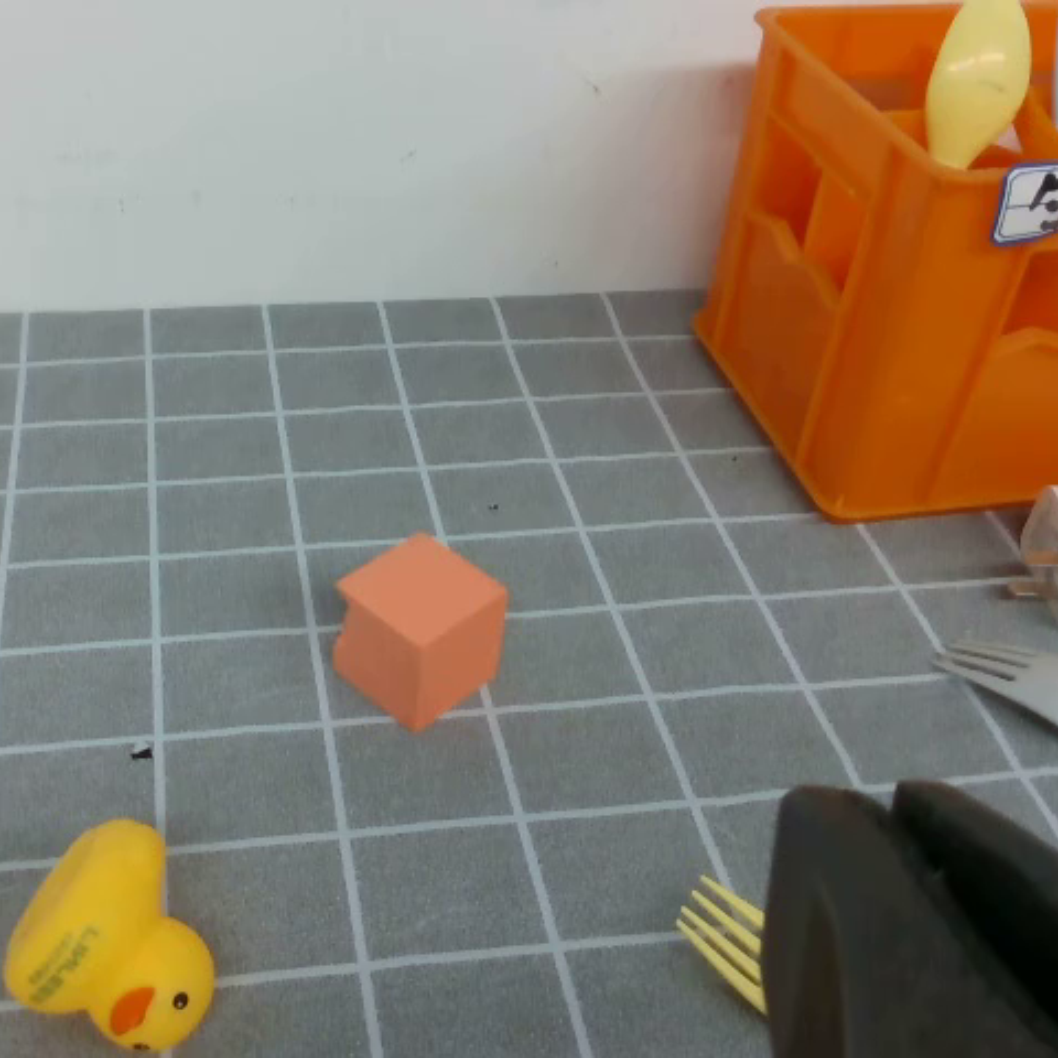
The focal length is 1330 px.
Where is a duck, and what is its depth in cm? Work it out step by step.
Location: (106, 968)
Edges: (36, 896), (214, 967)
Apparent size = sqrt((214 - 36)^2 + (967 - 896)^2) = 192 px
Physical size ≈ 4.6 cm
Distance = focal length * physical size / apparent size = 1330 * 4.6 / 192 = 31.9 cm
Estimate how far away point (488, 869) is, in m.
0.368
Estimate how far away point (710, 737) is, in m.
0.408
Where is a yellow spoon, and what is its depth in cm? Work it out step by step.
Location: (979, 80)
Edges: (932, 68), (1025, 96)
Apparent size = sqrt((1025 - 932)^2 + (96 - 68)^2) = 97 px
Physical size ≈ 3.1 cm
Distance = focal length * physical size / apparent size = 1330 * 3.1 / 97 = 42.5 cm
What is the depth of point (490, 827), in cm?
37.9
